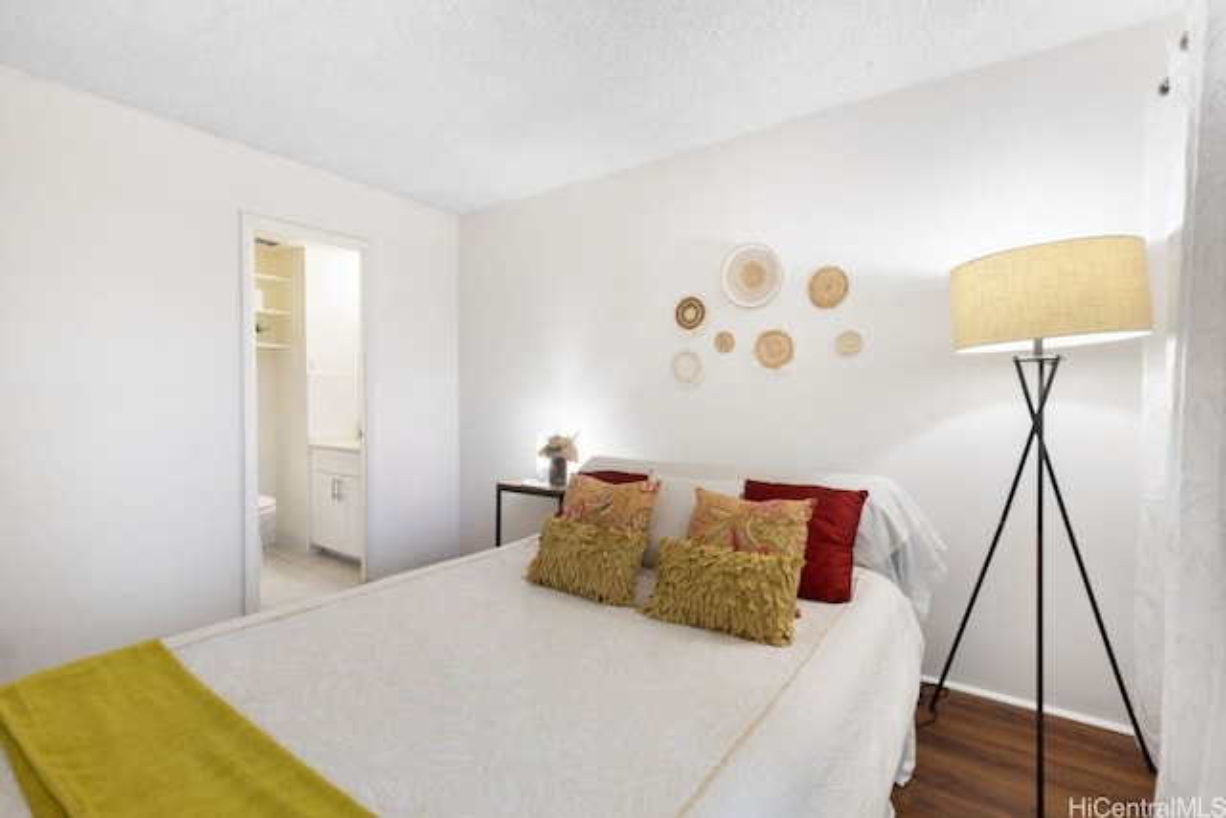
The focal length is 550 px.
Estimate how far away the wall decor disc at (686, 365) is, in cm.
299.8
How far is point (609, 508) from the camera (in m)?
2.13
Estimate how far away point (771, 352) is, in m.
2.71
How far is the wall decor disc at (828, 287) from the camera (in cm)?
256.2
